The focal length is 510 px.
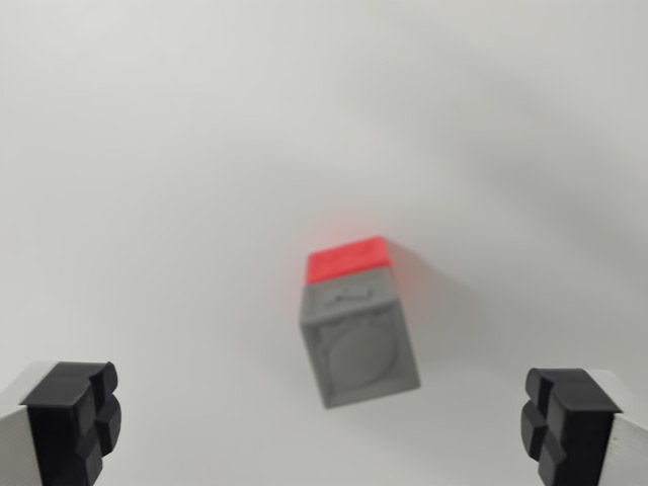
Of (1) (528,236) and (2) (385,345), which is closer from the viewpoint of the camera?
(2) (385,345)

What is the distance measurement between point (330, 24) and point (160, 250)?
0.187m

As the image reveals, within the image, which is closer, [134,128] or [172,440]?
[134,128]

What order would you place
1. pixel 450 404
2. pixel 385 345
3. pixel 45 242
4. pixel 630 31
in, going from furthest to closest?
pixel 450 404
pixel 45 242
pixel 630 31
pixel 385 345

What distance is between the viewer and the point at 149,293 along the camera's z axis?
36.4cm

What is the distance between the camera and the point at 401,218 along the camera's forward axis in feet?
1.154

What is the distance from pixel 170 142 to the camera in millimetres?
336

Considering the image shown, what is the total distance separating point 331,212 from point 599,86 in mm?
189

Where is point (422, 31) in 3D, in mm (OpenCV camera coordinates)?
(56, -132, 319)

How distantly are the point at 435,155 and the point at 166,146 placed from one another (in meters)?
0.177

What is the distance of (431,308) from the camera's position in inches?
14.56

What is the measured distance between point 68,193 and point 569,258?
345 millimetres

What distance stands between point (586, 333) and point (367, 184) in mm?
195

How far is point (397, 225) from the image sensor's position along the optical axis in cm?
35.3

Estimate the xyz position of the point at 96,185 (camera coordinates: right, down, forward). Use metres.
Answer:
(-0.156, -0.039, 0.343)

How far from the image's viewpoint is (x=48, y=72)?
32.3 centimetres

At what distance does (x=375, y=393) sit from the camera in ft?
0.866

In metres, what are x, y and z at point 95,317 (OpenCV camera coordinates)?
(-0.169, 0.052, 0.369)

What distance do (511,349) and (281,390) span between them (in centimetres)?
17.3

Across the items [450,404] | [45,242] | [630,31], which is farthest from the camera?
[450,404]

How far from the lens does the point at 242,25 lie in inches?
12.48

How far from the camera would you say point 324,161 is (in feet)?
1.117

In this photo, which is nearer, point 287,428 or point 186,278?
point 186,278
